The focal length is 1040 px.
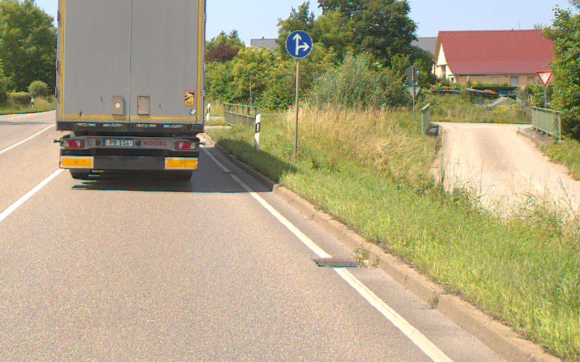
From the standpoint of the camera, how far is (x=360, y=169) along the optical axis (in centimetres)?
2089

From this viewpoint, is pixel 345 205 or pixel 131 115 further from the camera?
pixel 131 115

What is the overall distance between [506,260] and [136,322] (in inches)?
130

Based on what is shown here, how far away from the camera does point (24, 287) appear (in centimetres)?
842

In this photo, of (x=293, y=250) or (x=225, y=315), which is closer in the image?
(x=225, y=315)

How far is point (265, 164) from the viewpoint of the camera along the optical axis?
2124 cm

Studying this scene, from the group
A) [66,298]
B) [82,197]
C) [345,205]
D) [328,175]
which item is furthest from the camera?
[328,175]

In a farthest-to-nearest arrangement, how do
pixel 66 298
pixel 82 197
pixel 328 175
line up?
pixel 328 175 > pixel 82 197 > pixel 66 298

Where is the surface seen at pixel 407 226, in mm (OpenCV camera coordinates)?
(1187, 432, 10950)

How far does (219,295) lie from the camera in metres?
8.35

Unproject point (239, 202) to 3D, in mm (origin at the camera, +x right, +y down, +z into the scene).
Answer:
(-773, 315, 16062)

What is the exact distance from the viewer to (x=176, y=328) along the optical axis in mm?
7155

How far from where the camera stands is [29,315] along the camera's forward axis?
24.2 feet

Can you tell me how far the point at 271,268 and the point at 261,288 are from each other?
103 cm

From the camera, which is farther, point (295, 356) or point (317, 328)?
point (317, 328)

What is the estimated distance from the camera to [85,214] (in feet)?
45.8

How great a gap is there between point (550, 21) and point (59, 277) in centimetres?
3287

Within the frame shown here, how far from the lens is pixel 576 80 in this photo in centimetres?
3827

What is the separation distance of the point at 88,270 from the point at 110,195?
7190mm

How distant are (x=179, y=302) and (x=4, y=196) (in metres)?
8.99

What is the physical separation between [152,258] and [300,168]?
32.4ft

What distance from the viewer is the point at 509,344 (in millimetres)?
6738

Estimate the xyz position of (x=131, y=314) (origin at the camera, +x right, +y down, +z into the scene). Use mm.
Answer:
(-1142, 919, 7503)
